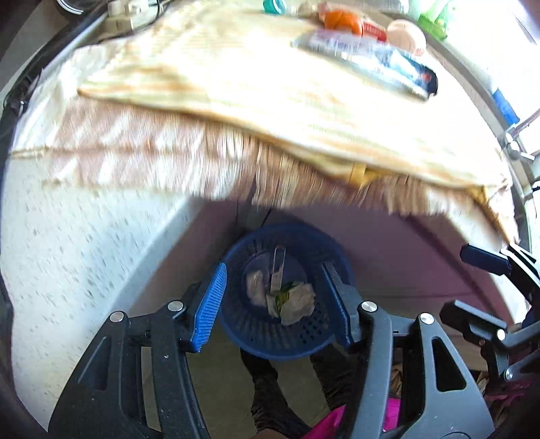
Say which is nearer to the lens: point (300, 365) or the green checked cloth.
no green checked cloth in view
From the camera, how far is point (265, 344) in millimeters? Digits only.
350
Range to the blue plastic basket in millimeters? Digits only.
385
